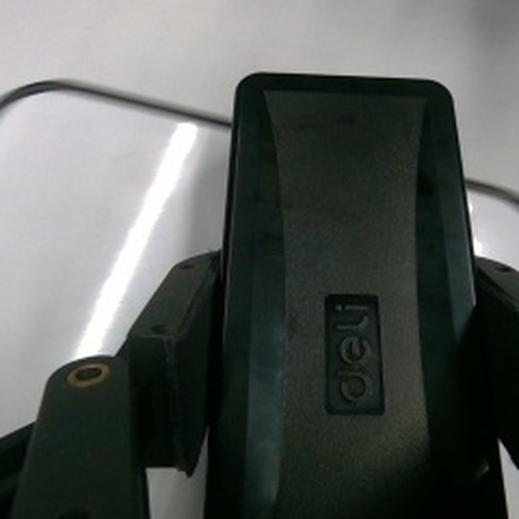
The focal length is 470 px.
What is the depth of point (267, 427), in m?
0.07
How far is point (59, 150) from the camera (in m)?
0.13
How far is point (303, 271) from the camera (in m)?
0.08
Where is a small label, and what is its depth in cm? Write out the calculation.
Location: (351, 310)
Opposite edges: (353, 294), (355, 413)
Size in the image = √((355 - 353)² + (413 - 294)²) = 119 px
Actual size ≈ 1.9 cm
Depth = focal length · actual size / size in the image = 470 · 1.9 / 119 = 7.5 cm
